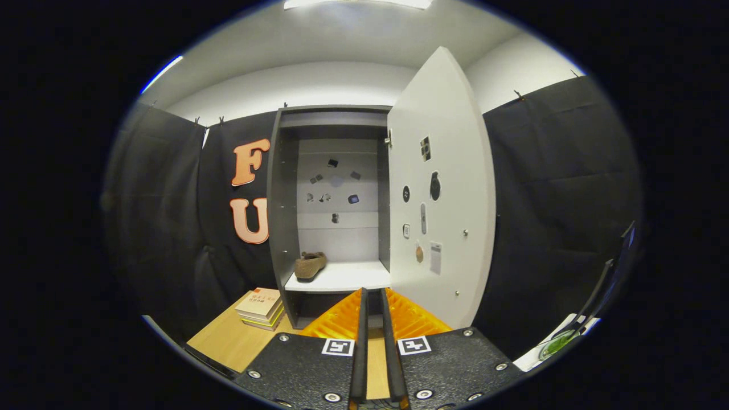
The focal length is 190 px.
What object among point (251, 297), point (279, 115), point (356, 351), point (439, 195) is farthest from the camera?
point (251, 297)

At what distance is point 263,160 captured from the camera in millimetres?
792

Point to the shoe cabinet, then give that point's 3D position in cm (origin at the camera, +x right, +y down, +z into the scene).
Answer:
(333, 211), at (-14.3, -0.4, 73.1)

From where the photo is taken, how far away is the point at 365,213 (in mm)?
757

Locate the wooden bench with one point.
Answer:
(228, 341)

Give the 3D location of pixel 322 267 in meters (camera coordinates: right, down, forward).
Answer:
(-0.164, 0.218, 0.607)

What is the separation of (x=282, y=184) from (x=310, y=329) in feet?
1.74

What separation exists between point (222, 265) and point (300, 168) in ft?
2.46

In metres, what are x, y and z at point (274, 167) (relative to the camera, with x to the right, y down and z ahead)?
(-0.259, -0.142, 0.448)

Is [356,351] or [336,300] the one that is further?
[336,300]

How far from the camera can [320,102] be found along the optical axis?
3.093 ft

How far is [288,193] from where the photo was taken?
0.59m

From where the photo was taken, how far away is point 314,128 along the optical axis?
53.2cm

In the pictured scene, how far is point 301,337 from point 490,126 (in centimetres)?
117.1

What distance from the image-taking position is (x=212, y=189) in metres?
0.75

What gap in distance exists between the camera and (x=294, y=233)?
0.65m

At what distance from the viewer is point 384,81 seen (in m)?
1.03

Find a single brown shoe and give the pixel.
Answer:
(309, 265)

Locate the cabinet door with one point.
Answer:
(441, 194)

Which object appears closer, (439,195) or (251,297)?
(439,195)

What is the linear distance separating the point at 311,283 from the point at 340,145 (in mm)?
598

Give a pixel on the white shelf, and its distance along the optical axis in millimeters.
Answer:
(347, 277), 569 millimeters
